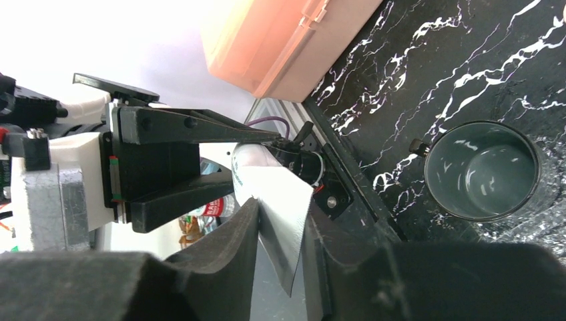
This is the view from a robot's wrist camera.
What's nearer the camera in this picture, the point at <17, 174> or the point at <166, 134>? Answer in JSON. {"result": "point at <17, 174>"}
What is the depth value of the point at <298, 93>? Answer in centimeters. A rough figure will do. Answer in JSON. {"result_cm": 59}
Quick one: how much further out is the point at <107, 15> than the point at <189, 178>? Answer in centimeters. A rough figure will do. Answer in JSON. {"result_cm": 29}
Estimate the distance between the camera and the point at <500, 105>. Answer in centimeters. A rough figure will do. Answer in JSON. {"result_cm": 32}
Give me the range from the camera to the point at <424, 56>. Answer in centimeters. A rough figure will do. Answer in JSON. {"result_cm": 41}
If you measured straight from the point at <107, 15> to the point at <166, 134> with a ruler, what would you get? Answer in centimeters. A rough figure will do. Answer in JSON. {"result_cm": 49}
